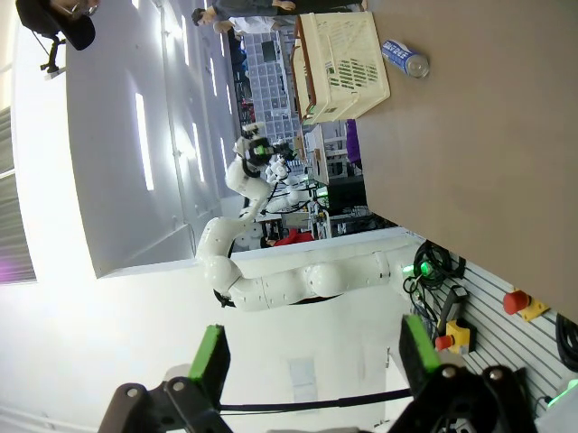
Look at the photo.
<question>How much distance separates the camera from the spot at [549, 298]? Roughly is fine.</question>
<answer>About 32 centimetres from the camera.</answer>
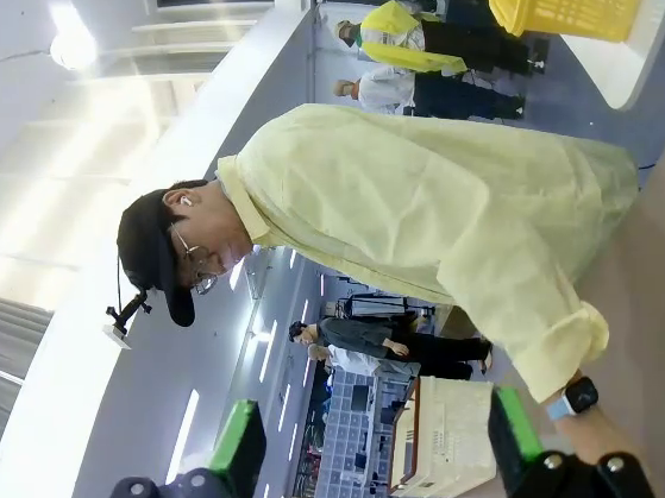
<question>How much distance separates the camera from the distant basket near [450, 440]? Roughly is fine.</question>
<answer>About 90 centimetres from the camera.</answer>
